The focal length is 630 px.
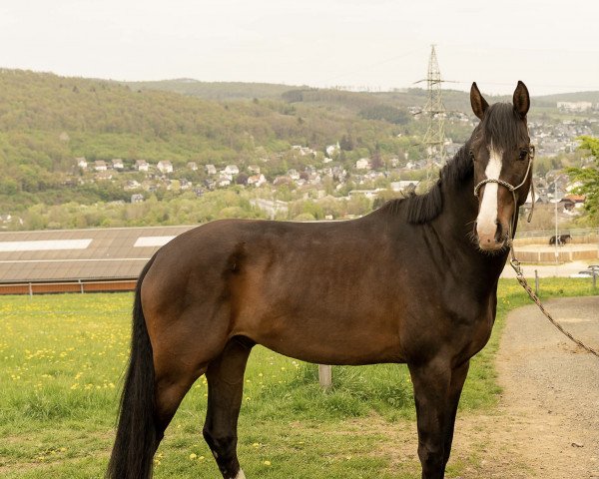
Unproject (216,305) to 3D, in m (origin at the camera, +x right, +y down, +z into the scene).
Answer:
(-0.63, 0.50, 4.77)

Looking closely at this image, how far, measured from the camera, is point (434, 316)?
4492mm

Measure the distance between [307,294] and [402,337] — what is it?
77 cm

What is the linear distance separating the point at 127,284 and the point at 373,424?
32299 mm

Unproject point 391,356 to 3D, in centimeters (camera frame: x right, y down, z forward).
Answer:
(70, 88, 474)

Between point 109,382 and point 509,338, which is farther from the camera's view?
point 509,338

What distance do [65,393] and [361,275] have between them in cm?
516

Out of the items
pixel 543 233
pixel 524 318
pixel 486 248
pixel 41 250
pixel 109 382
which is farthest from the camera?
pixel 543 233

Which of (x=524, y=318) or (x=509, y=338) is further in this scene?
(x=524, y=318)

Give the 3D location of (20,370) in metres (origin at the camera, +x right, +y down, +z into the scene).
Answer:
(-4.64, 2.18, 10.46)

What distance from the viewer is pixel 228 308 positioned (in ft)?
15.7

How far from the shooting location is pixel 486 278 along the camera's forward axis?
4.57 m

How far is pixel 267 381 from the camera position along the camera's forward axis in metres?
8.81

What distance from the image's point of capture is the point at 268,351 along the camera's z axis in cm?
1268

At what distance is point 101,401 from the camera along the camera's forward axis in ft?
26.5

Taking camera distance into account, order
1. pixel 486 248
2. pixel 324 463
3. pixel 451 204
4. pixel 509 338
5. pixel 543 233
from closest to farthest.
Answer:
1. pixel 486 248
2. pixel 451 204
3. pixel 324 463
4. pixel 509 338
5. pixel 543 233

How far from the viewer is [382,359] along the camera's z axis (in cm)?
478

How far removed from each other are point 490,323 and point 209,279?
213 centimetres

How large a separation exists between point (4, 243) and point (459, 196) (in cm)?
4783

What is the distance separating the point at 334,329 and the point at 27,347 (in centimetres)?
1068

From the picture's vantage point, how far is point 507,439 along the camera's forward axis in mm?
6836

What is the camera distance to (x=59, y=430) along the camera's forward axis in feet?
23.4

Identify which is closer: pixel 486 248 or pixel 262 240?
pixel 486 248
